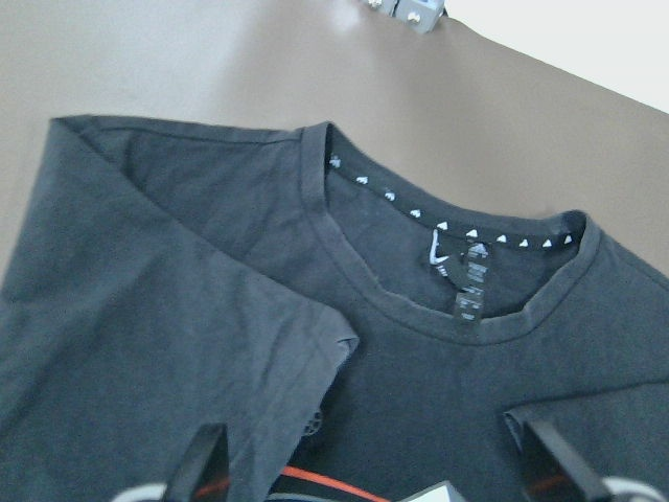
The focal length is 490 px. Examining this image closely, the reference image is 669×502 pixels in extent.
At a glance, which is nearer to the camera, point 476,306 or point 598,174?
point 476,306

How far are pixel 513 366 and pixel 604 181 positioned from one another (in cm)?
19.2

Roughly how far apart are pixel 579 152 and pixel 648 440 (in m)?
0.22

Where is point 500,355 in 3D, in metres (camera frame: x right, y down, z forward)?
(0.097, 0.060, 0.286)

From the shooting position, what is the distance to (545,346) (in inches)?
11.78

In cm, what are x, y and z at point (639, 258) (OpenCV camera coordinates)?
(21.8, 0.4, 34.8)

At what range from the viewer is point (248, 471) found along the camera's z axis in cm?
22.1

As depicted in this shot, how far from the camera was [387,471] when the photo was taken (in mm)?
239

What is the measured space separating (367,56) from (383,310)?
20.5 centimetres

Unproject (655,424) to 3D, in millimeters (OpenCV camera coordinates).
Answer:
(196, 104, 296)

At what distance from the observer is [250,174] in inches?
11.48

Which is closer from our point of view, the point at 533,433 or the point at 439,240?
the point at 533,433

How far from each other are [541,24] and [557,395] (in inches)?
12.22

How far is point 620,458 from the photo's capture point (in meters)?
0.28

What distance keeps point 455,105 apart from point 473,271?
0.471 feet

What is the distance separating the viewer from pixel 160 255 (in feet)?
0.84

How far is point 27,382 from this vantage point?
0.21 metres

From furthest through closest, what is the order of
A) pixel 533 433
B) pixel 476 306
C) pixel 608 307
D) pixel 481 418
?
pixel 608 307, pixel 476 306, pixel 481 418, pixel 533 433

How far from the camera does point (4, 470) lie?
201mm

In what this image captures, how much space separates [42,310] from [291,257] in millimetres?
125

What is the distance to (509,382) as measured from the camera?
28.0 cm

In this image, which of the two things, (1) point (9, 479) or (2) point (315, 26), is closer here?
(1) point (9, 479)

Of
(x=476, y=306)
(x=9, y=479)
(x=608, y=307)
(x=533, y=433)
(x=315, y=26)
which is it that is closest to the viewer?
(x=533, y=433)
